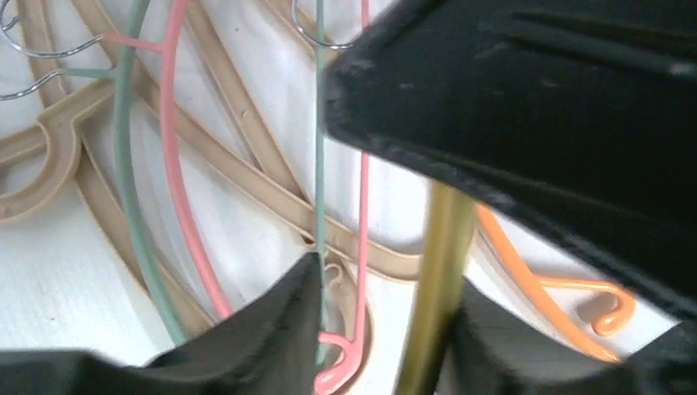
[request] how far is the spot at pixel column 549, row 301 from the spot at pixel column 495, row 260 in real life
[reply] 37mm
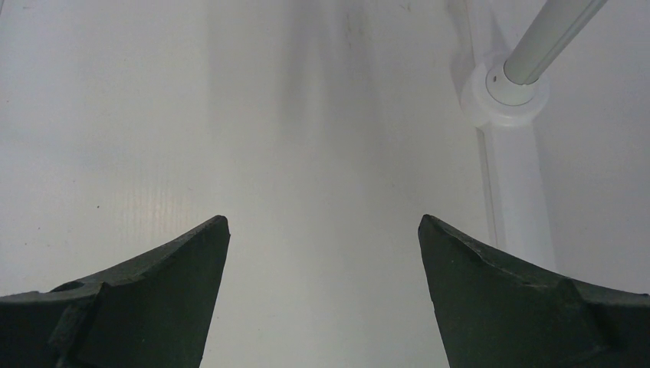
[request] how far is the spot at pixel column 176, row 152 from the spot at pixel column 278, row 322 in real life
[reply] 169mm
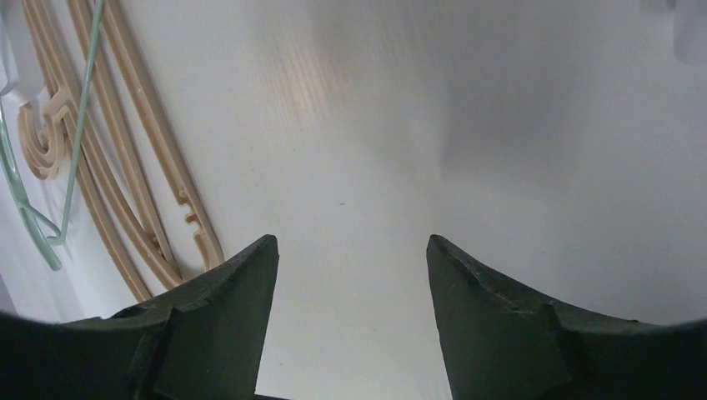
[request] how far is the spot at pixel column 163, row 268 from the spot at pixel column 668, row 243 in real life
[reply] 323mm
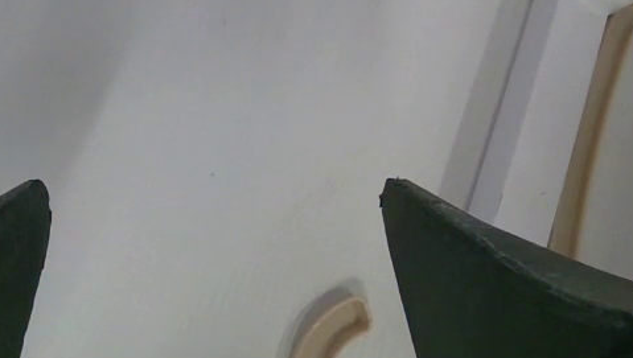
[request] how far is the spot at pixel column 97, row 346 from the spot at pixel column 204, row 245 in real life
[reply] 55mm
